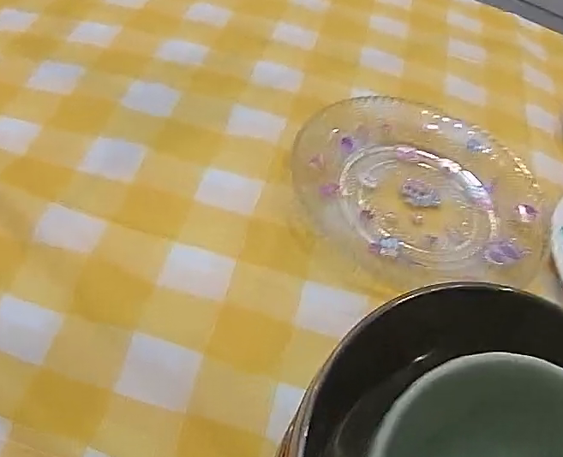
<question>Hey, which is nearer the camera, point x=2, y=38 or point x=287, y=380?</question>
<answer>Point x=287, y=380.</answer>
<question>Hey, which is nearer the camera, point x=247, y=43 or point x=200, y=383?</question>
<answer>Point x=200, y=383.</answer>
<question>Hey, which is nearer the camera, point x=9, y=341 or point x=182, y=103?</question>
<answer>Point x=9, y=341.</answer>
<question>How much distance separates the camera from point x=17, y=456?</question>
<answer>Around 8.3 inches.</answer>
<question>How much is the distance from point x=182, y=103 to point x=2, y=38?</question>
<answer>Around 5.4 inches.</answer>
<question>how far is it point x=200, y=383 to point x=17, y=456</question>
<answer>Around 3.1 inches.</answer>
